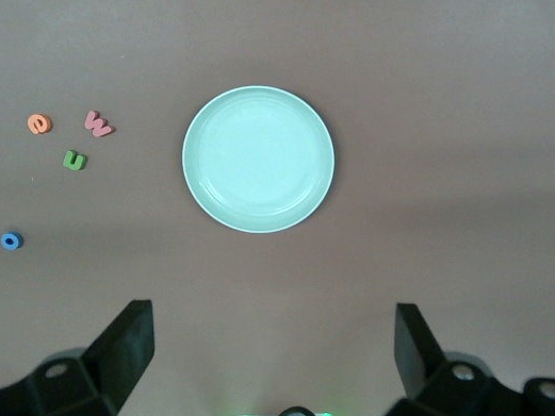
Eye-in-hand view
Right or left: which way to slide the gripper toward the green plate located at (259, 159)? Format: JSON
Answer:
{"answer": "left"}
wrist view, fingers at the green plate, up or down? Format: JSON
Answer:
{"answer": "up"}
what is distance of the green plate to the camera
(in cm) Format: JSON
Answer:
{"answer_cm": 56.0}
